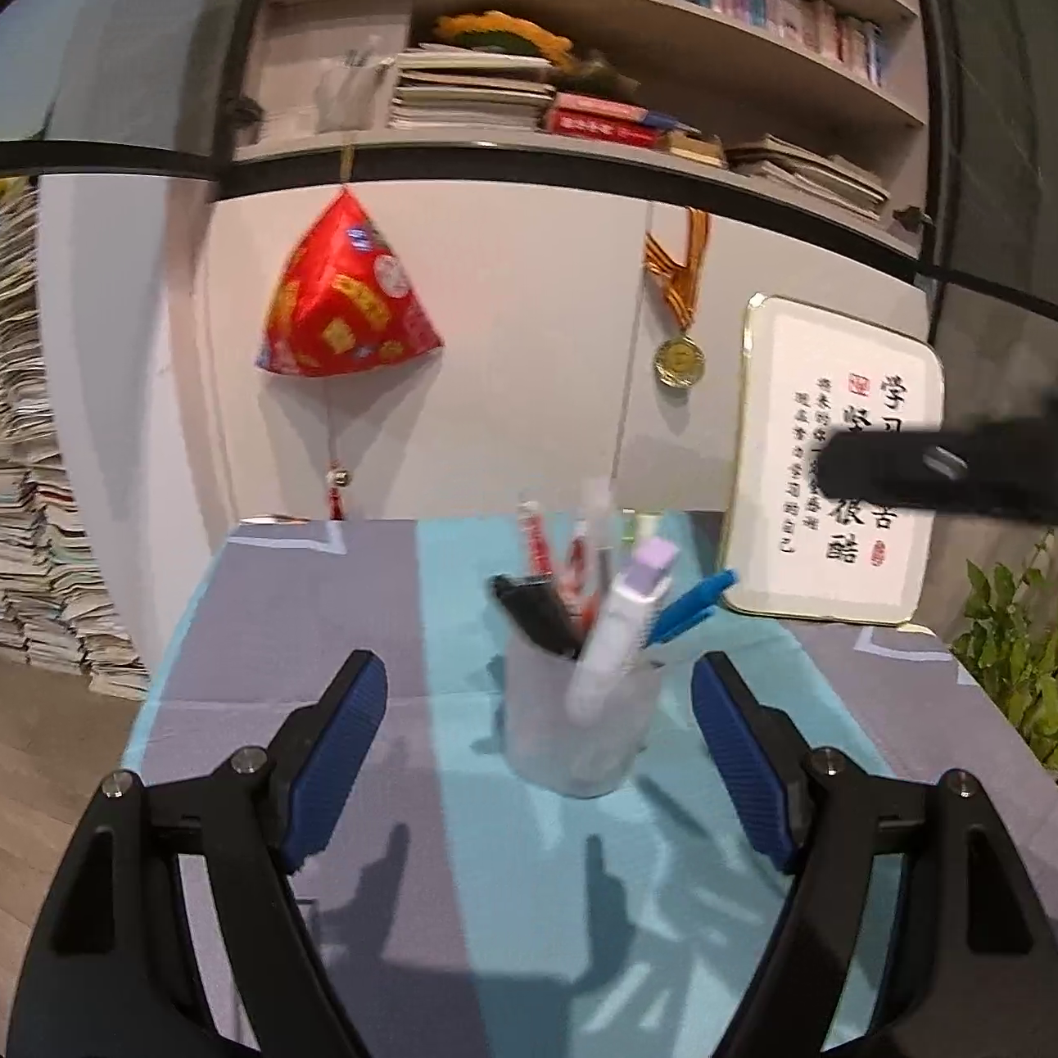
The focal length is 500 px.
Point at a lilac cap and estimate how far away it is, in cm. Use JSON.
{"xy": [654, 557], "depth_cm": 15.8}
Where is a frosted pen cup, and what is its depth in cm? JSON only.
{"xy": [553, 752], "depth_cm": 20.5}
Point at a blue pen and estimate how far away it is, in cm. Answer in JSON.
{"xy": [695, 605], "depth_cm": 17.5}
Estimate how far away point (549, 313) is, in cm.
54.5
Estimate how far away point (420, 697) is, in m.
0.263
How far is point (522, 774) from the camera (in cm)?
22.6
